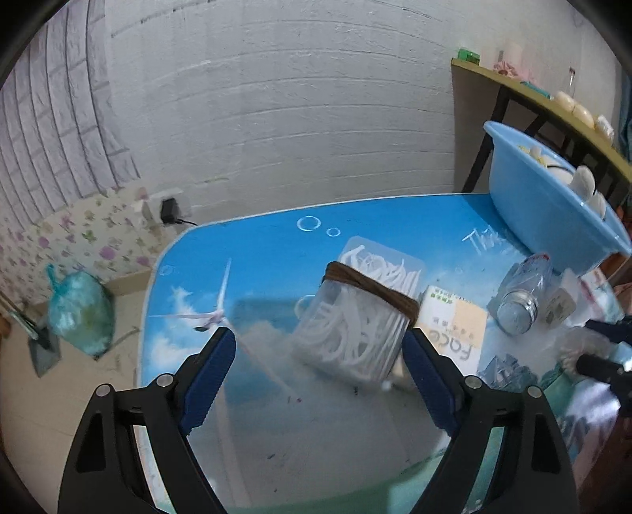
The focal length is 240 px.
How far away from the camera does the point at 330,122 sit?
1.795ft

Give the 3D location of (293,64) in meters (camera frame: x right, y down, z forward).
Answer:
(-0.054, -0.445, 0.402)

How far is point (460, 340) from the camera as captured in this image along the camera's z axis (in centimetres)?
11.2

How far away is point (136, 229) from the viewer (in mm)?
584

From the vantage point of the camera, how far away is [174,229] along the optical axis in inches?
25.24

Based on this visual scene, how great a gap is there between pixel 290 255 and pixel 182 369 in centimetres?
12.0

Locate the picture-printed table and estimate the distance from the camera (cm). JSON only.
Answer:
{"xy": [245, 257], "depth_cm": 17.9}

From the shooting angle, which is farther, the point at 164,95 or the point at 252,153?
the point at 252,153

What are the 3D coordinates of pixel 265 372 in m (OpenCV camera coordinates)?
(-0.029, 0.061, 0.124)

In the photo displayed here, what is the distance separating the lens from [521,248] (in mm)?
197

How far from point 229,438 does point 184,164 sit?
23.89 inches

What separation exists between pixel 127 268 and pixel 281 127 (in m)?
0.704

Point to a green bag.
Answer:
(79, 312)

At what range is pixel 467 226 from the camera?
0.213m

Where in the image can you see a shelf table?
(552, 106)

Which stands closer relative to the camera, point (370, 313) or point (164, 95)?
point (370, 313)

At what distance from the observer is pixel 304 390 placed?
11.9 cm

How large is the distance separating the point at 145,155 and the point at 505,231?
2.342 feet

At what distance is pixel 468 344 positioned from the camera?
11.0 centimetres

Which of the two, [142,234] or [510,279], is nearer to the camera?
[510,279]
